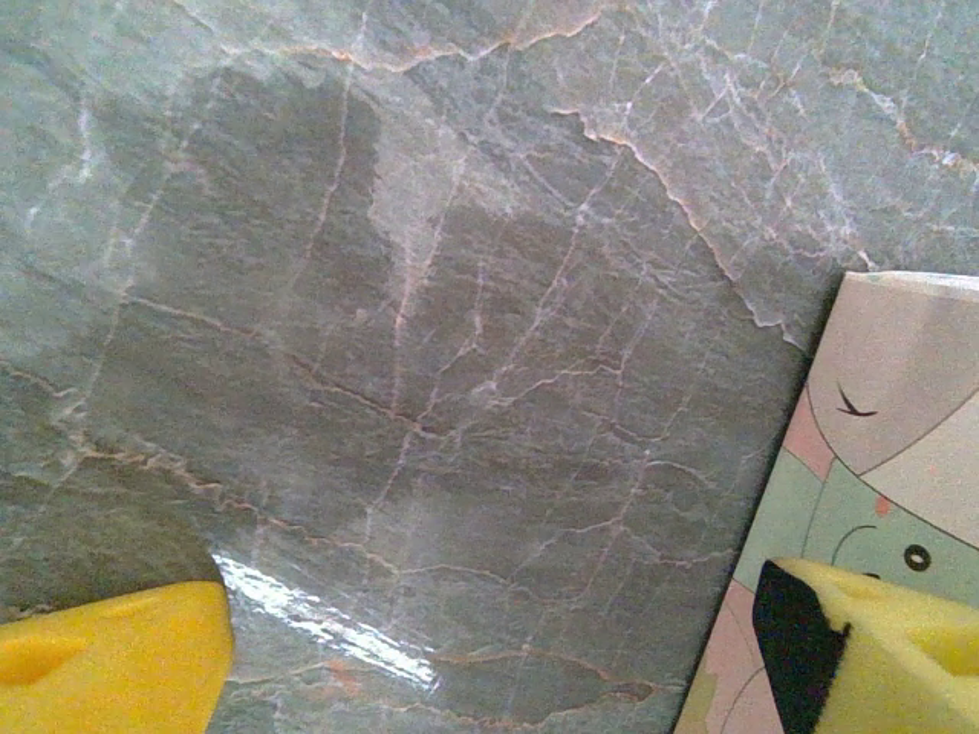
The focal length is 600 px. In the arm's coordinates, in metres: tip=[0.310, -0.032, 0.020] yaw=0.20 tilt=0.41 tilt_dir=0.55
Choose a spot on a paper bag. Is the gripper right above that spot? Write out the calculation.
Paper bag: pixel (887, 445)
Spot straight below the gripper: (463, 549)
Error right in the picture ≈ 0.065 m
Error up in the picture ≈ 0.018 m
Picture right, in the arm's axes = (cos(yaw), sin(yaw)) = (cos(0.20), sin(0.20)) = (0.980, 0.199)
Picture up, in the arm's axes = (-sin(yaw), cos(yaw)) = (-0.199, 0.980)
Move = error right × picture right + error up × picture up = 0.065 × (0.980, 0.199) + 0.018 × (-0.199, 0.980) = (0.060, 0.031) m
Goal = tip + move = (0.310, -0.032) + (0.060, 0.031) = (0.370, -0.001) m
Distance to move = √(0.060² + 0.031²) = 0.068 m
Lined up (within 0.02 m)? 0.068 ≥ 0.02, so no
